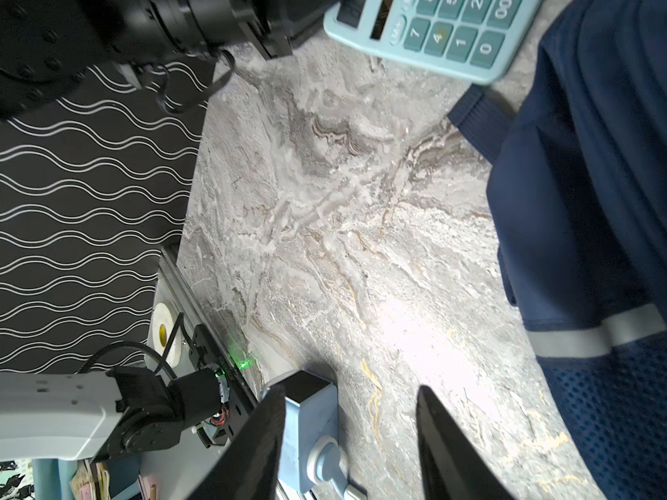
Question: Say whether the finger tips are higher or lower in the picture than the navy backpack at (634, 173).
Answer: lower

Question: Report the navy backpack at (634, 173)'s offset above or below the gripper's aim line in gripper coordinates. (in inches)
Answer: up: 2.5

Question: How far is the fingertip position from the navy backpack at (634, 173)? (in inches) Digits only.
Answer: 5.2

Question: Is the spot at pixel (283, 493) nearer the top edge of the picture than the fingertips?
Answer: no

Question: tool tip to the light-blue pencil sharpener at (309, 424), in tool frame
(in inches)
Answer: left: 1.6, down: 6.2, forward: 3.7

